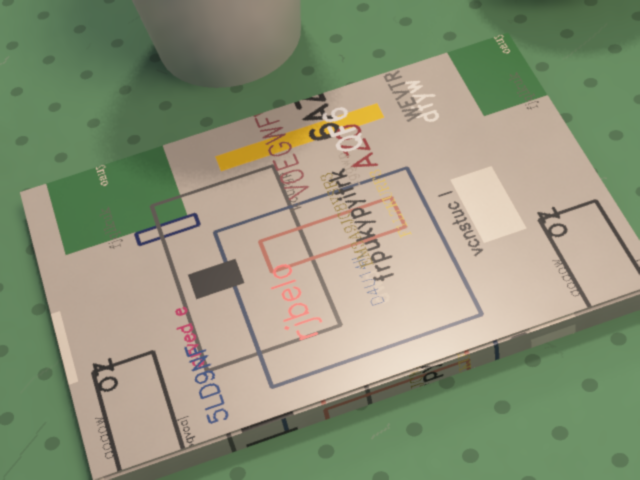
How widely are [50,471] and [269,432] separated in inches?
2.73

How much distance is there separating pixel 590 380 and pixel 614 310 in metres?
0.025

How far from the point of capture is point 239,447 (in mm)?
452

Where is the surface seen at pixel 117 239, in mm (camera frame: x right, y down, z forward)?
(-69, 0, 502)

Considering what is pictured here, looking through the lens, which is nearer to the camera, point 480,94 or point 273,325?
point 273,325

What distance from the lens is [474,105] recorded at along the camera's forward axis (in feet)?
1.706

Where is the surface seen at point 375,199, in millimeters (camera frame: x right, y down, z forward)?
(19, -14, 498)

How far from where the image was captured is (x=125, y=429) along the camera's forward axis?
0.452 m

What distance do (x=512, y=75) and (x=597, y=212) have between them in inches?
2.79

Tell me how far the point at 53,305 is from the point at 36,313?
0.014 meters

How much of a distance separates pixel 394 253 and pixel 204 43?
0.114 meters

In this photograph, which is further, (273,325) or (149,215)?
(149,215)

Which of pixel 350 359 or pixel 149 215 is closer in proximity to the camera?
pixel 350 359

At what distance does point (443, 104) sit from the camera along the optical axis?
522mm

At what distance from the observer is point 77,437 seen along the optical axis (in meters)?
0.464

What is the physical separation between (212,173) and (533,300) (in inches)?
4.92

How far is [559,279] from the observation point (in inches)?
18.34

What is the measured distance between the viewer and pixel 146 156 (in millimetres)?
526

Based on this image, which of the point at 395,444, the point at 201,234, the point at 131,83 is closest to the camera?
the point at 395,444

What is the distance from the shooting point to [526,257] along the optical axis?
0.473 m

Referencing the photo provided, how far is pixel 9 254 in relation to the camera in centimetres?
51.8

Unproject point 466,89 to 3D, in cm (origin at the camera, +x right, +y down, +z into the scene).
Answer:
(5.2, -5.4, 52.6)

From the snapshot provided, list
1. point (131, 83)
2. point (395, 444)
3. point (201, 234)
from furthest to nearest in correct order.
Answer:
point (131, 83), point (201, 234), point (395, 444)
